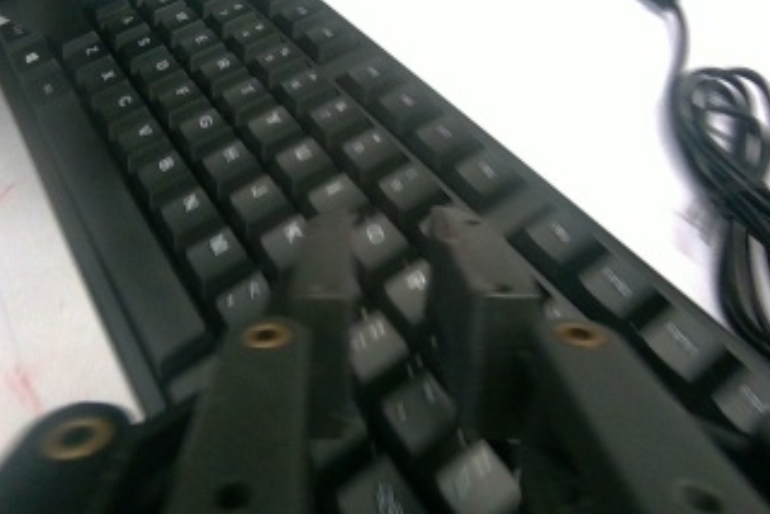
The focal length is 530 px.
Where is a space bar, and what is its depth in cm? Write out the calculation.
Pixel: (155, 300)
Opposite edges: (91, 249), (143, 222)
Apparent size = √((143 - 91)² + (249 - 222)²) = 59 px
Real size ≈ 1.7 cm
Depth = focal length · real size / apparent size = 530 · 1.7 / 59 = 15.3 cm
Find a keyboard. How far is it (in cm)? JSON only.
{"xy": [223, 119], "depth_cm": 18.6}
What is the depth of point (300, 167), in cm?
16.2
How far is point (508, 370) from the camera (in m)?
0.075
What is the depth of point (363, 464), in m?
0.115
